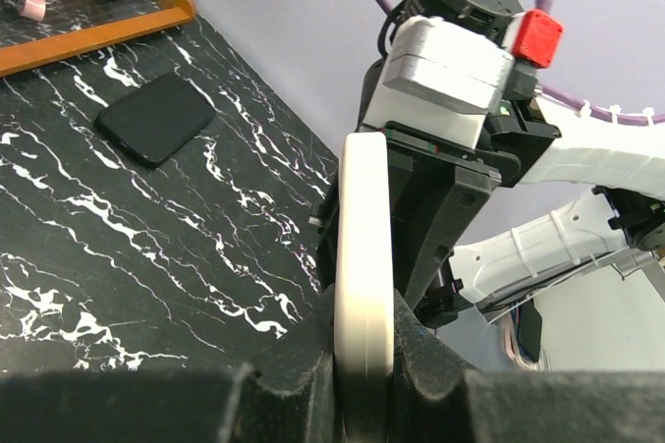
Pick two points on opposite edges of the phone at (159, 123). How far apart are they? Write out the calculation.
Physical size ≈ 7.9 cm
Edge pixels: (132, 92), (180, 147)
Size in pixels = sqrt((180 - 132)^2 + (147 - 92)^2) = 73 px
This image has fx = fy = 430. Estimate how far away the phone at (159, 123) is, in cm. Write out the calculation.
Distance from the camera = focal length * physical size / size in pixels = 430 * 7.9 / 73 = 46.5 cm
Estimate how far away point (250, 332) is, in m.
0.454
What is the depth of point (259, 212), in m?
0.549
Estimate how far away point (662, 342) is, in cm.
233.6
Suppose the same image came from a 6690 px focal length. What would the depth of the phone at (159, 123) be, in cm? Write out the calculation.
Distance from the camera = focal length * physical size / size in pixels = 6690 * 7.9 / 73 = 724.0 cm
